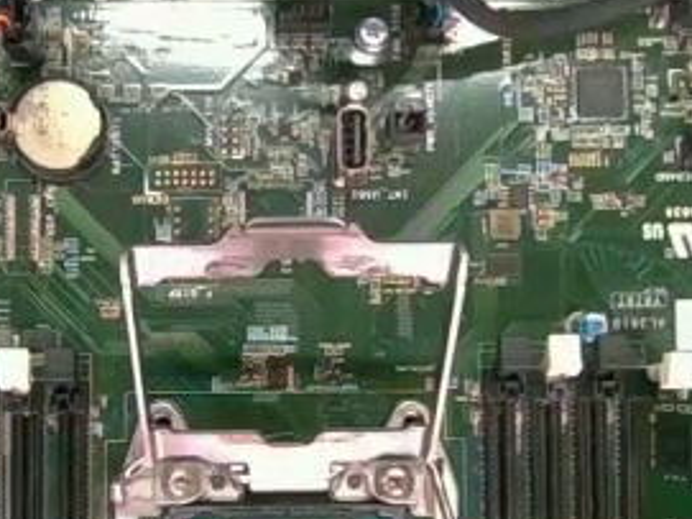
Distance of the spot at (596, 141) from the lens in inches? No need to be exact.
It's about 9 in away.

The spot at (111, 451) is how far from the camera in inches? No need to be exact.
About 9 in from the camera.

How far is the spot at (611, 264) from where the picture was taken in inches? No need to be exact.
About 9 in.

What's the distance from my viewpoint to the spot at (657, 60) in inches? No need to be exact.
Depth: 10 in.

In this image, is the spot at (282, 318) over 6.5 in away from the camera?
yes

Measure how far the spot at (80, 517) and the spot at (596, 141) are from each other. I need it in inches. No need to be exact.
Roughly 6 in.

